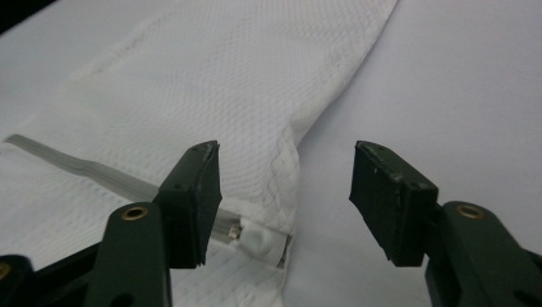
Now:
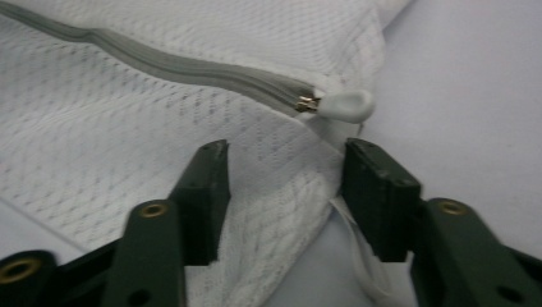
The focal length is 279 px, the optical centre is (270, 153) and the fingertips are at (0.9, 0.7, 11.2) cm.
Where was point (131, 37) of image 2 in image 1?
[115, 168]
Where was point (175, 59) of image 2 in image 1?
[147, 186]
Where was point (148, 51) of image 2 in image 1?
[128, 179]
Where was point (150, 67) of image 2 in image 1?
[129, 193]
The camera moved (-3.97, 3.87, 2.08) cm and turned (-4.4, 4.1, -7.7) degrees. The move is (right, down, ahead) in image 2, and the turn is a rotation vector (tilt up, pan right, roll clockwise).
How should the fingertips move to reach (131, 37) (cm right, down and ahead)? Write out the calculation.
In image 1: (115, 168)
Lens distortion: small
With the camera's turn undone = (115, 168) rotated by (4.4, -4.1, 7.7) degrees = (88, 124)
Disparity in y = 124 - 37 = 87 px
Pixels from centre = 124 - 153 = -29 px
Depth = (focal length * move down - pixels from centre * move ahead) / disparity = (279 * 3.87 - (-29) * 2.08) / 87 = (1079.73 - (-60.32)) / 87 = 1140.05 / 87 = 13.1 cm
Right of the camera = (x - centre x) * depth / focal length = (131 - 270) * 13.1 / 279 = -6.5 cm
Down from the camera = (y - centre y) * depth / focal length = (37 - 153) * 13.1 / 279 = -5.4 cm
Offset = (right, down, depth) - fingertips = (-6.5, -5.4, 13.1) - (0.9, 0.7, 11.2) = (-7.4, -6.1, 1.9) cm
Is that point where the fingertips would close? no
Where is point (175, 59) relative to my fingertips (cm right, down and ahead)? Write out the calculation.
In image 1: (147, 186)
Lens distortion: small
With the camera's turn undone = (147, 186) rotated by (4.4, -4.1, 7.7) degrees = (121, 147)
Disparity in y = 147 - 59 = 88 px
Pixels from centre = 147 - 153 = -6 px
Depth = (focal length * move down - pixels from centre * move ahead) / disparity = (279 * 3.87 - (-6) * 2.08) / 88 = (1079.73 - (-12.48)) / 88 = 1092.21 / 88 = 12.4 cm
Right of the camera = (x - centre x) * depth / focal length = (175 - 270) * 12.4 / 279 = -4.2 cm
Down from the camera = (y - centre y) * depth / focal length = (59 - 153) * 12.4 / 279 = -4.2 cm
Offset = (right, down, depth) - fingertips = (-4.2, -4.2, 12.4) - (0.9, 0.7, 11.2) = (-5.1, -4.9, 1.2) cm
Is that point where the fingertips would close? no
